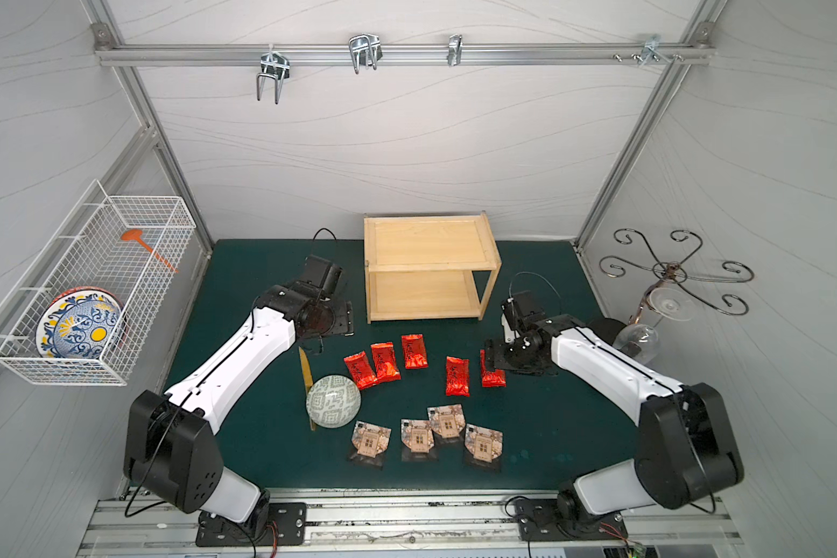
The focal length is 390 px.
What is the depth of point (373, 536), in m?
0.740
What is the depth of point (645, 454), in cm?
46.8
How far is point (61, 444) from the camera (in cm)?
68.7
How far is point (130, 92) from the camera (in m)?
0.872
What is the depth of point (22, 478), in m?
0.606
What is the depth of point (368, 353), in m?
0.976
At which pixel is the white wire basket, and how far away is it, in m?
(85, 313), 0.635 m
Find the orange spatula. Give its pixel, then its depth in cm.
(131, 234), 80.3 cm
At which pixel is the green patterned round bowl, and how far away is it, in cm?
(333, 401), 90.3 cm
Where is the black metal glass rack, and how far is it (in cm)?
(733, 272), 71.9 cm
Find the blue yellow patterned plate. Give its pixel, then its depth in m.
(82, 322), 0.634 m
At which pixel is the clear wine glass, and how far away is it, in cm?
(673, 304), 66.9 cm
